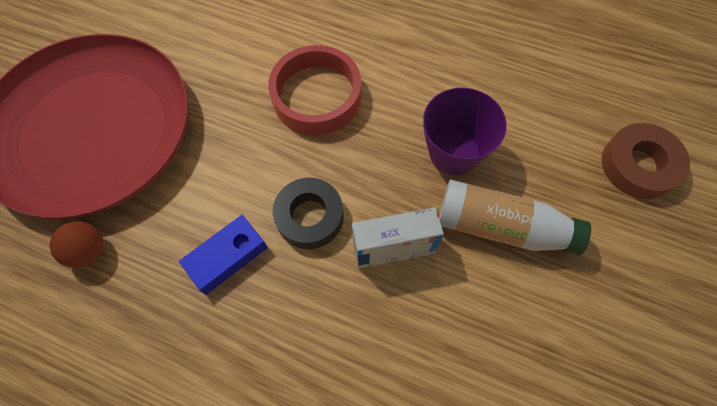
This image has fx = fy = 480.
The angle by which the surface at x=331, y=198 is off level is 0 deg.
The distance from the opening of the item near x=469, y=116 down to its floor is 52 millimetres.
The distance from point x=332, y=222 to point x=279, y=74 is 166 millimetres.
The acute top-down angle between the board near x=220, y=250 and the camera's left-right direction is 40 deg.
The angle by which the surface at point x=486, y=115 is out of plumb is 12 deg.
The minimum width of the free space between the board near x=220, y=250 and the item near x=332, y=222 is 16 millimetres.
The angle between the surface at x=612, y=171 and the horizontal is 89 deg.
